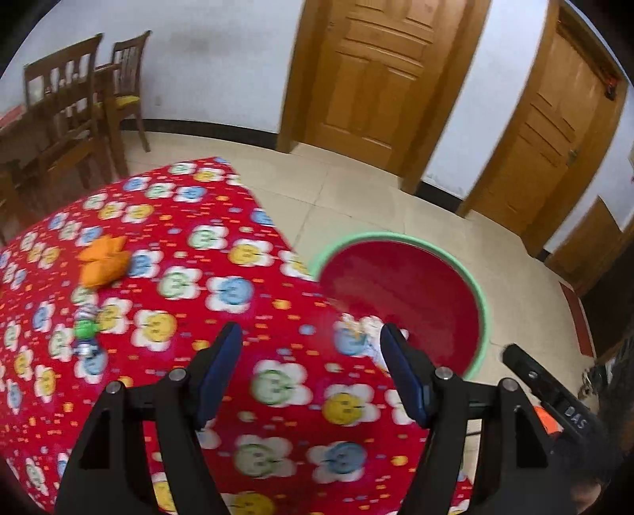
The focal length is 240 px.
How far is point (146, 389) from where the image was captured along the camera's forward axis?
0.06 metres

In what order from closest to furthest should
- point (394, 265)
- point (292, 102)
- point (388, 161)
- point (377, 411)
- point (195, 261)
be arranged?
point (377, 411) → point (195, 261) → point (394, 265) → point (292, 102) → point (388, 161)

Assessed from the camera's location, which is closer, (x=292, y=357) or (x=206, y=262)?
(x=292, y=357)

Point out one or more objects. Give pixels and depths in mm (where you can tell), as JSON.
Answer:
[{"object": "orange crumpled wrapper", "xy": [103, 260]}, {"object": "red flowered tablecloth", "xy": [237, 253], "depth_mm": 225}]

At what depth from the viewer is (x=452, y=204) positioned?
1.48 m

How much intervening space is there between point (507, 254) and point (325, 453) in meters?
1.89

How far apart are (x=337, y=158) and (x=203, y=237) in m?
1.59

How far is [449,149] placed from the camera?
1.22m

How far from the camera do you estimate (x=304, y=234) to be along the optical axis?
42.56 inches

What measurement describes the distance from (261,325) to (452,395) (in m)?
0.15

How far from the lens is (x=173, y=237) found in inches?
8.79

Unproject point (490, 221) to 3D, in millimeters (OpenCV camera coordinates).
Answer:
(1448, -332, 1604)

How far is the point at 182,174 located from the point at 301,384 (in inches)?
12.20

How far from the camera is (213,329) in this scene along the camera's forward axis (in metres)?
0.17

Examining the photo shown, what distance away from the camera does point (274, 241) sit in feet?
0.80

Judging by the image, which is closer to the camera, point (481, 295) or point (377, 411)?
point (377, 411)

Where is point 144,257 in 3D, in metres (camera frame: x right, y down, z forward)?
(-0.169, -0.004, 0.200)

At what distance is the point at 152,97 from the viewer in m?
1.32
